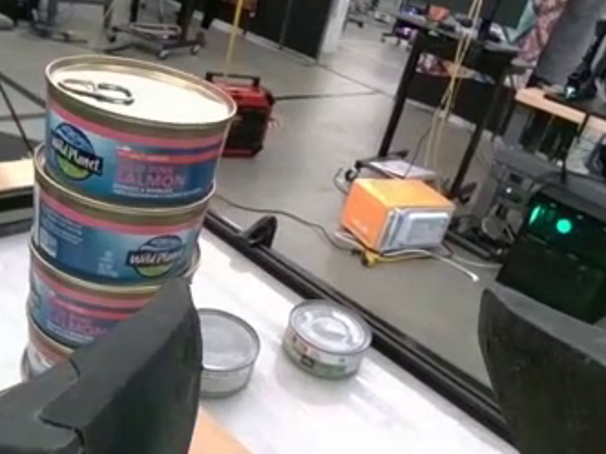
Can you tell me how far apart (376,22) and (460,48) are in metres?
3.35

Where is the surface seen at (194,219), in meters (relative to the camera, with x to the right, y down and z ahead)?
(-0.053, -0.004, 0.287)

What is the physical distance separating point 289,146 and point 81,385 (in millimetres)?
3800

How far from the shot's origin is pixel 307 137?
4.05 meters

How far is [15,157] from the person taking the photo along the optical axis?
2677mm

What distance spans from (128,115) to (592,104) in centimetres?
303.9

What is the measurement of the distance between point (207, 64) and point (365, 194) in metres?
2.61

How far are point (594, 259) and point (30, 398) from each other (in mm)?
3022

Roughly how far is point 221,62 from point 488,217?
2.88 metres

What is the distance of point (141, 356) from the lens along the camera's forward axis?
3.09 inches

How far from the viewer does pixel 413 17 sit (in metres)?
3.27

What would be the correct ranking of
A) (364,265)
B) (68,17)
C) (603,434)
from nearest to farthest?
(603,434) < (364,265) < (68,17)

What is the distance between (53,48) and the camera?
4337mm

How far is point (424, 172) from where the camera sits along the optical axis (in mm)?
3363

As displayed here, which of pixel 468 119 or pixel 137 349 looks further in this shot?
pixel 468 119

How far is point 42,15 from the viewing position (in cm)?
469.4

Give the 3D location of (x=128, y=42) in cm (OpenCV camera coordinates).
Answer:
(-145.9, -154.5, 485.7)

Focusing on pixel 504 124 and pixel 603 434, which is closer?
pixel 603 434

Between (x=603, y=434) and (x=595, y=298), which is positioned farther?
(x=595, y=298)

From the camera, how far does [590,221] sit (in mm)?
2732

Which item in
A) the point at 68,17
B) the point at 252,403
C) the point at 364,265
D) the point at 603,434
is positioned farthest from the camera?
the point at 68,17

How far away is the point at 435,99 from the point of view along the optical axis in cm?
354.3

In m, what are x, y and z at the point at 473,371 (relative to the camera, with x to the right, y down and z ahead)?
(0.628, 0.529, 2.205)
